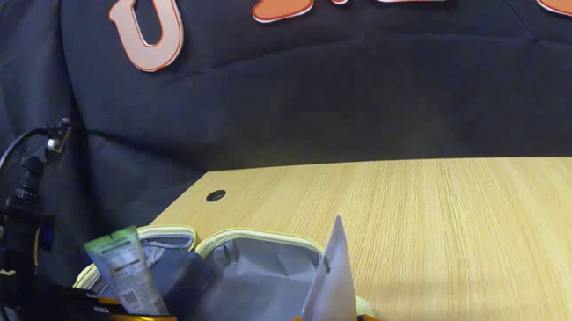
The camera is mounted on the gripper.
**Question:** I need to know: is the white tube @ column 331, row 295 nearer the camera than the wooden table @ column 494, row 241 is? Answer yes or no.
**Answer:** Yes

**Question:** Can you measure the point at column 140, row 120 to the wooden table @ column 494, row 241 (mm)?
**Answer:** 898 millimetres

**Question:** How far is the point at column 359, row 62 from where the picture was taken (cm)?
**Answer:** 47.5 centimetres

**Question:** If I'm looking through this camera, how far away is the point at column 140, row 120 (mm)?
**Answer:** 756 millimetres

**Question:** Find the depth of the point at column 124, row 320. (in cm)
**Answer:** 19.1 centimetres

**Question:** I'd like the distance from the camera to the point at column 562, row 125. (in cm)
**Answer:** 36.5 centimetres

